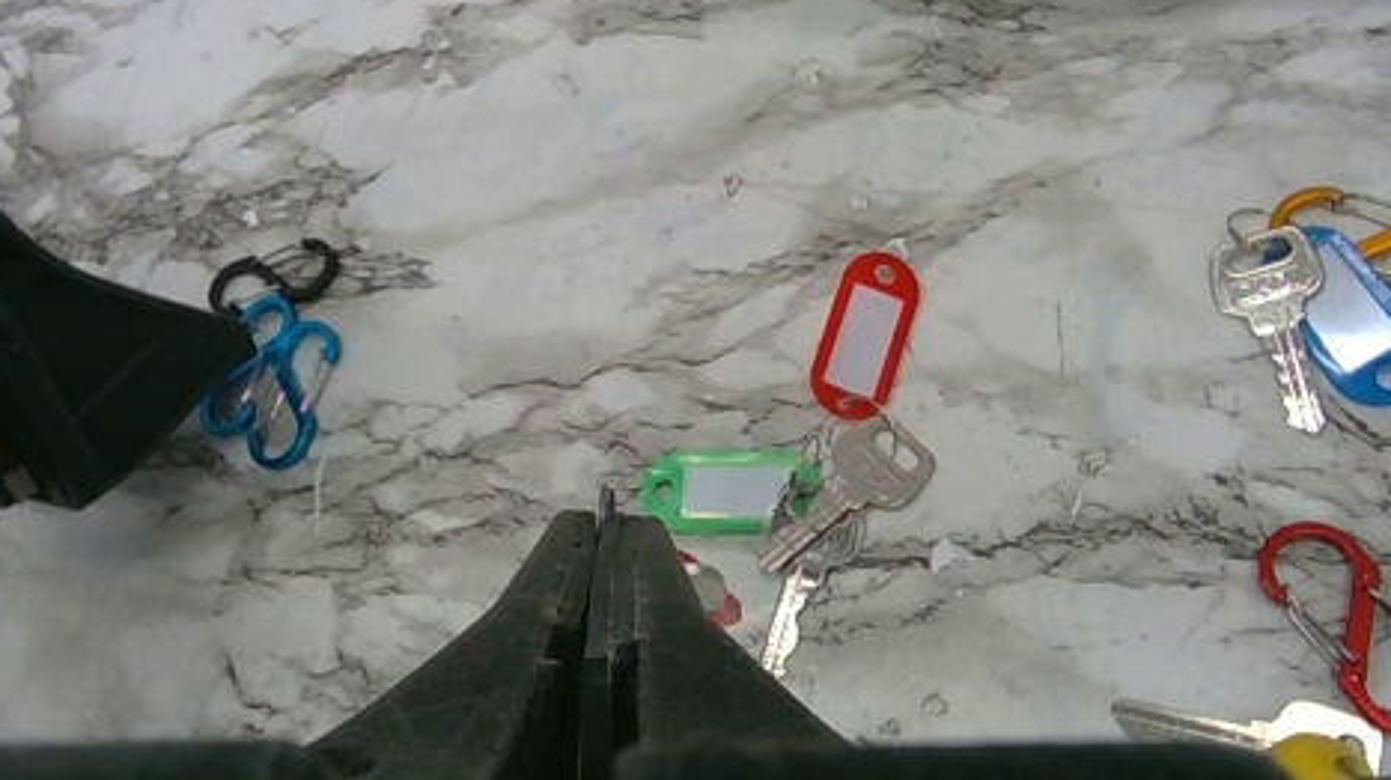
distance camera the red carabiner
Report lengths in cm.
about 25.1 cm
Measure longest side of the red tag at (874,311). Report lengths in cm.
about 4.8 cm
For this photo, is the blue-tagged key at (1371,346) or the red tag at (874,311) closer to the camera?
the blue-tagged key
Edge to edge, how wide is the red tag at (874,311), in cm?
about 2.1 cm
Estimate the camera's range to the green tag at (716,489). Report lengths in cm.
about 31.7 cm
